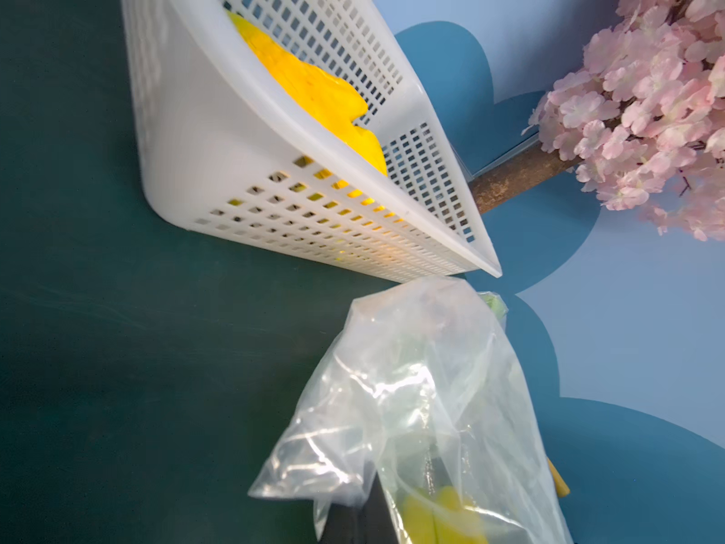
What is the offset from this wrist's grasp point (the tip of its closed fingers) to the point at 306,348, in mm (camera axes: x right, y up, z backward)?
(-34, 8, -95)

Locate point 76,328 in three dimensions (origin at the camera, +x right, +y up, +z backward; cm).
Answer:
(-10.1, -1.9, -10.6)

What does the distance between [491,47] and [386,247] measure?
397 mm

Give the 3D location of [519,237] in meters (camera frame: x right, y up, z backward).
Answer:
(0.323, 0.065, -0.633)

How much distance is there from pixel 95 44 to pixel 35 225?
101 mm

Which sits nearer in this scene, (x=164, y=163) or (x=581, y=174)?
(x=164, y=163)

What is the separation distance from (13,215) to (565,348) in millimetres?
697

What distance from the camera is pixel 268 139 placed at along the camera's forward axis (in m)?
0.097

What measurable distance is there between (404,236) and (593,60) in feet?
1.294

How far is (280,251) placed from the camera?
0.635ft

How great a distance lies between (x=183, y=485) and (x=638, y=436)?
0.674 meters

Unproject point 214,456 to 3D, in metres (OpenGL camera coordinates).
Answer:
(-0.062, -0.073, -0.125)

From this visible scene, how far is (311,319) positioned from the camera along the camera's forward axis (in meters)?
0.203

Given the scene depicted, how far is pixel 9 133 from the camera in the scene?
112 mm

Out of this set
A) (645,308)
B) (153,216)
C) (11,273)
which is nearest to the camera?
(11,273)

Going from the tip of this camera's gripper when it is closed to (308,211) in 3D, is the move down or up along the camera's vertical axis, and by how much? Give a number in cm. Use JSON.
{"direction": "up", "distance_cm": 7.9}

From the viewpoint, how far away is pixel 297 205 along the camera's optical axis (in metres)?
0.139

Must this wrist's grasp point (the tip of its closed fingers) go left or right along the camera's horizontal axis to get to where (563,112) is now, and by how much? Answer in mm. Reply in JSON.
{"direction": "right", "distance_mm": 254}

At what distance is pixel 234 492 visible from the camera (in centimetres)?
12.6

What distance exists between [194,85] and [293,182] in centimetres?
4.1

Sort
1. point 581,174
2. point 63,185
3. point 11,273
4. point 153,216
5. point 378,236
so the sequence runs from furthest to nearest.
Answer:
point 581,174, point 378,236, point 153,216, point 63,185, point 11,273

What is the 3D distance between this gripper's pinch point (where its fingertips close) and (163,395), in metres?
0.082

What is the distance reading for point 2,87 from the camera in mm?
116

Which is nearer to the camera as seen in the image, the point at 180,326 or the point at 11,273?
the point at 11,273

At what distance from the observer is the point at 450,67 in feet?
1.483

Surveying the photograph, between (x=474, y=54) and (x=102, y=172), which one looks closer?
(x=102, y=172)

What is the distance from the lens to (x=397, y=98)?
0.368m
